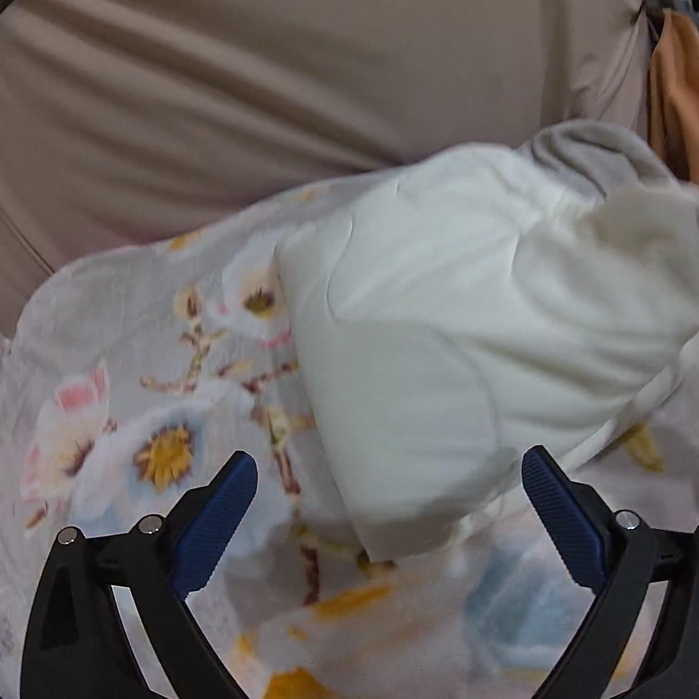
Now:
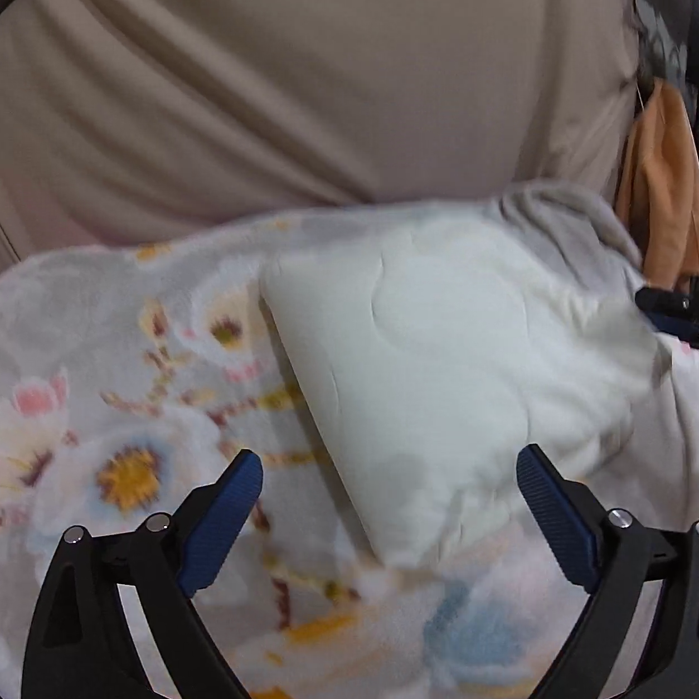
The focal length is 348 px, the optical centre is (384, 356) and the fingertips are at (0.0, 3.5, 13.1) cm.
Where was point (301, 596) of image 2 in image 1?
[332, 566]
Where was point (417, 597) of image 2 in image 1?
[459, 566]
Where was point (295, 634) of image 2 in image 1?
[323, 608]
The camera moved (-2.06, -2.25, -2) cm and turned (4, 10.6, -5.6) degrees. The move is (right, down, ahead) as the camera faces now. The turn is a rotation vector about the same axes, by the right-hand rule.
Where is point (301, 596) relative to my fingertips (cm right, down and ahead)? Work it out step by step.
Match in image 1: (332, 566)
Lens distortion: too large to triangulate
Depth ≈ 17.2 cm
Right of the camera ≈ -5.1 cm
Down from the camera ≈ 14.9 cm
From the fingertips = (right, down, depth) − fingertips = (-5.1, 14.9, 17.2) − (0.0, 3.5, 13.1) = (-5.1, 11.4, 4.1) cm
Between the fingers? no
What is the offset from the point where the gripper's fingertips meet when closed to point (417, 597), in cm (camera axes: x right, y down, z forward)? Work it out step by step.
Match in image 1: (459, 566)
Lens distortion: noticeable, but triangulation still works here
Corrected for the turn = (459, 566) rotated by (-4, -10.6, 5.6) degrees = (373, 600)
Shift in x = 373 − 417 = -44 px
Pixels from centre = 373 − 384 = -11 px
Depth = (focal length × move right − pixels from centre × move ahead) / shift = (348 × (-2.06) − (-11) × (-2)) / (-44) = (-716.88 − 22) / (-44) = -738.88 / (-44) = 16.8 cm
Right of the camera ≈ 1.9 cm
Down from the camera ≈ 14.3 cm
From the fingertips = (right, down, depth) − fingertips = (1.9, 14.3, 16.8) − (0.0, 3.5, 13.1) = (1.9, 10.8, 3.7) cm
Between the fingers? no
